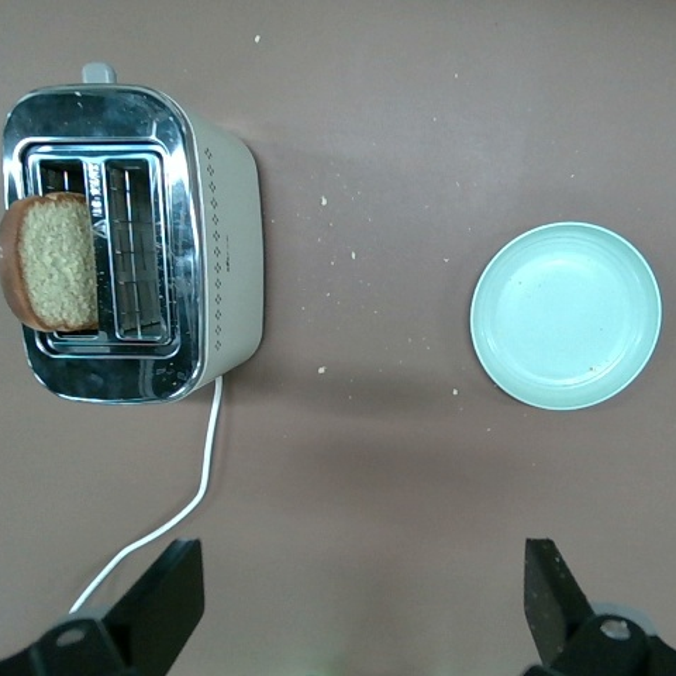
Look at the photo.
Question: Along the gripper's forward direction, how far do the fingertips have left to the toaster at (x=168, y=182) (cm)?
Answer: Estimated 26.0cm.

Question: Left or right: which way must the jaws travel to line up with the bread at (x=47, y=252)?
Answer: I'm going with left.

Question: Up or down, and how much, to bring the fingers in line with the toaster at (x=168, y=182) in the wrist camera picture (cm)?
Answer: Should be 16.2cm up.

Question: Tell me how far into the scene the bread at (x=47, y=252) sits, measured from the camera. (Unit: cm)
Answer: Its depth is about 40.1cm.

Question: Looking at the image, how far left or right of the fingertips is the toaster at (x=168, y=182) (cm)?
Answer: 16.5cm to the left, more or less.

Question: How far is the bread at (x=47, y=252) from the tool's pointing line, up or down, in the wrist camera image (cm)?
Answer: 10.9cm up in the wrist view.

